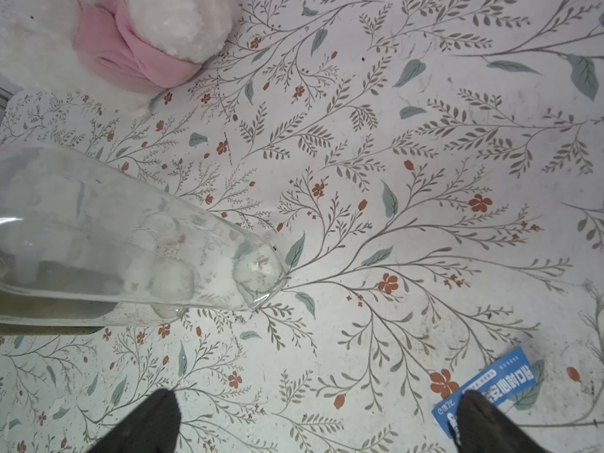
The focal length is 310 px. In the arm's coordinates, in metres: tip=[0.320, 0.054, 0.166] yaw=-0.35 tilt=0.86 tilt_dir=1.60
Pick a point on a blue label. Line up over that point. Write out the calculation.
Blue label: at (496, 384)
Where the gripper would land: (402, 370)
Gap right in the picture ≈ 0.061 m
Gap up in the picture ≈ -0.007 m
Picture right, in the arm's axes = (cos(yaw), sin(yaw)) = (cos(-0.35), sin(-0.35)) = (0.939, -0.343)
Picture up, in the arm's axes = (-sin(yaw), cos(yaw)) = (0.343, 0.939)
Move = gap right × picture right + gap up × picture up = 0.061 × (0.939, -0.343) + (-0.007) × (0.343, 0.939) = (0.055, -0.027) m
Goal = tip + move = (0.320, 0.054) + (0.055, -0.027) = (0.375, 0.027) m
Length of the move = √(0.055² + (-0.027)²) = 0.061 m
Lined up to begin with (within 0.02 m)? 0.061 ≥ 0.02, so no
